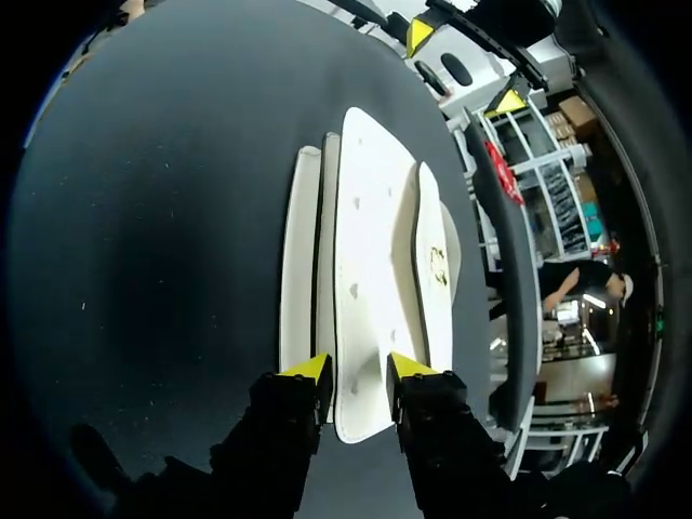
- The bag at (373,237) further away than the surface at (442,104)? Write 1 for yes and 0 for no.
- 0
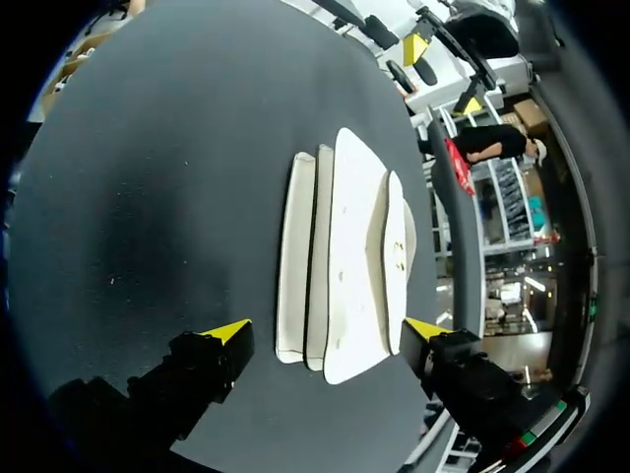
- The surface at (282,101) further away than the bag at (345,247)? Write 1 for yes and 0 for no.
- 1
